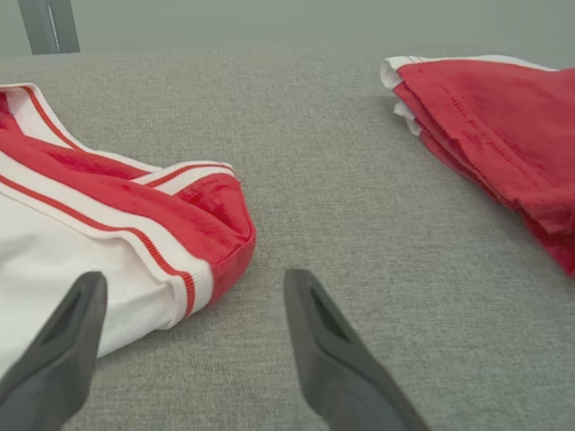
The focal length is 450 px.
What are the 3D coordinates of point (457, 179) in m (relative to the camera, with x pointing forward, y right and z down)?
(0.255, 0.084, -0.018)

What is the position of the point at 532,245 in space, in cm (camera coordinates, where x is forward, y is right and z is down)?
(22.5, 10.6, 1.4)

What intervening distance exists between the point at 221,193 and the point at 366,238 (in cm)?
7.0

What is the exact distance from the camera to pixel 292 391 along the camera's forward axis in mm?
151

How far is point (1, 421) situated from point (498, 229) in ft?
0.724

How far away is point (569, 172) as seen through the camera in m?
0.219

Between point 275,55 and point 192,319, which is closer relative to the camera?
point 192,319

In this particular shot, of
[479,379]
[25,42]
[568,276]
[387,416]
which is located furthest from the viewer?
[25,42]

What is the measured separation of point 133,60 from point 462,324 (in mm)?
277

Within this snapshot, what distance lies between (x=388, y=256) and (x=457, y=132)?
0.090 metres

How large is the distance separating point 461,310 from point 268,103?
167 millimetres

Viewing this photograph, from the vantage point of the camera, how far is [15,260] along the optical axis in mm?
145

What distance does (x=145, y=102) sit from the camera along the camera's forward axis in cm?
27.2

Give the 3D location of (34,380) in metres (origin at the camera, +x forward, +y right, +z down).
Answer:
(0.067, -0.043, 0.029)

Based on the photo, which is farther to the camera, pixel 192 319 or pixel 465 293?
pixel 465 293

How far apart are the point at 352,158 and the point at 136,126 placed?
4.77 inches

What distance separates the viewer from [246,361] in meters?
0.155

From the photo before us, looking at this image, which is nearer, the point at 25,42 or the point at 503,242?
the point at 503,242

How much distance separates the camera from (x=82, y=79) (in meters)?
0.291

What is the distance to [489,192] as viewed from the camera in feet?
0.787

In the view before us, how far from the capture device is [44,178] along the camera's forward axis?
0.535ft

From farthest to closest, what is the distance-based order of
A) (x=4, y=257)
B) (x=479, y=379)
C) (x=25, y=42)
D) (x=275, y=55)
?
(x=25, y=42)
(x=275, y=55)
(x=479, y=379)
(x=4, y=257)

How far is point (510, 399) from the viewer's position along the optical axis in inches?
6.55
